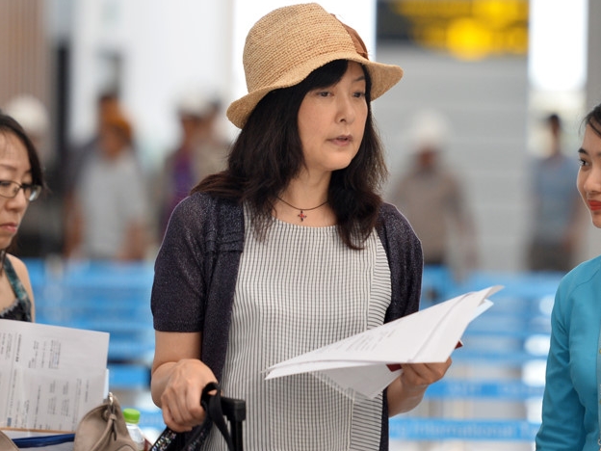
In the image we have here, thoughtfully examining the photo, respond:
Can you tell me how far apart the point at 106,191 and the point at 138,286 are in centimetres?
343

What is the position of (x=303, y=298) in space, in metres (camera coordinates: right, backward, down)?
(0.01, -4.10, 0.13)

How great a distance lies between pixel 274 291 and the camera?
4091mm

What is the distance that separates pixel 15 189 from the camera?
4928 millimetres

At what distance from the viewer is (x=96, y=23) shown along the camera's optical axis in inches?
1586

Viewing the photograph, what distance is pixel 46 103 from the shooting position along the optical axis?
3407cm

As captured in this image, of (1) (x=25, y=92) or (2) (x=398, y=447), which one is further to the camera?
(1) (x=25, y=92)

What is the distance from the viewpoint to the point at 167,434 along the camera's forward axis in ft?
12.6

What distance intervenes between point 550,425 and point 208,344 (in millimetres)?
704

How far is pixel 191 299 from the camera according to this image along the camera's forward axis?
13.4ft

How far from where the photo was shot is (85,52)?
1562 inches

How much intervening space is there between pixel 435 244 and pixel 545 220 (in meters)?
2.44

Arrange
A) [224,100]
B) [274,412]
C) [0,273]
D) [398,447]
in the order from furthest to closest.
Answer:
[224,100] > [398,447] > [0,273] > [274,412]

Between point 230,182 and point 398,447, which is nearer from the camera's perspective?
point 230,182

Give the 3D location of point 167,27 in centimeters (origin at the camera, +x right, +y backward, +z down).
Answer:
(-236, -4041, -350)

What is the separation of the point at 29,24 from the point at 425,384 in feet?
89.6

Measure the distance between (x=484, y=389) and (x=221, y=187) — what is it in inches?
281

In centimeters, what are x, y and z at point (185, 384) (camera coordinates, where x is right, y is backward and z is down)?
(-18, -366, 25)

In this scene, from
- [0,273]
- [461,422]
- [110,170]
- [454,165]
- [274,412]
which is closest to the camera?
[274,412]

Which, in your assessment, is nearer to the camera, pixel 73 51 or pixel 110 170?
pixel 110 170

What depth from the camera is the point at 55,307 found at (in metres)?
17.1

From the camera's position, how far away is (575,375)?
414 cm

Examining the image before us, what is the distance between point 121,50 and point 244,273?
3671cm
